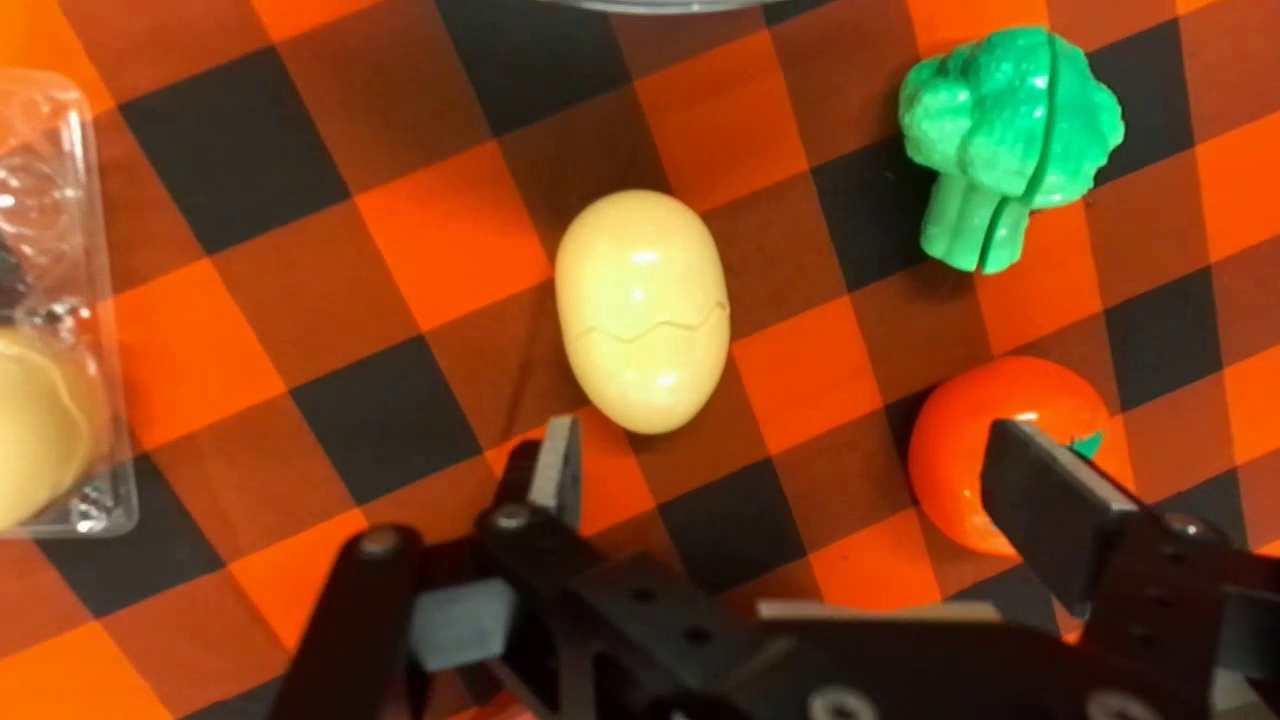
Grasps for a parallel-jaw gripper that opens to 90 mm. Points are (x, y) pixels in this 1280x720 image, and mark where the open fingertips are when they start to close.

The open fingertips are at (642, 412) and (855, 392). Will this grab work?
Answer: No

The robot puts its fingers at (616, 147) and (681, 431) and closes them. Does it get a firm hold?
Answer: Yes

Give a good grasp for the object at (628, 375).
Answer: [[516, 316], [749, 291]]

